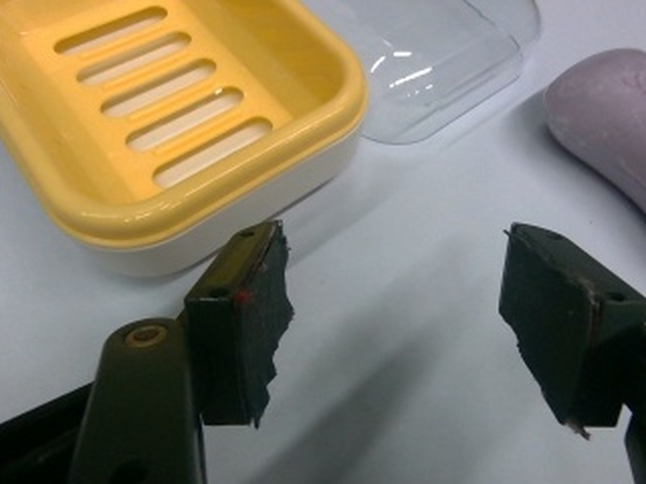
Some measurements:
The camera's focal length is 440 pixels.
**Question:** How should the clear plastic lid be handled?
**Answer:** Gently, by its edges

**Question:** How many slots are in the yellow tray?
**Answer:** Five

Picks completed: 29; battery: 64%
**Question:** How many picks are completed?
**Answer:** 29 picks

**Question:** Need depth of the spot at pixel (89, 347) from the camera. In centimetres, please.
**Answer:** 12.5

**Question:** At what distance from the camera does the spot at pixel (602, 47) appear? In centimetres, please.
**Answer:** 19.5

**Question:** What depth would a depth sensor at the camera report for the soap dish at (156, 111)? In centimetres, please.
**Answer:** 15.2

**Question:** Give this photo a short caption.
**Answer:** Gripper near a yellow soap dish

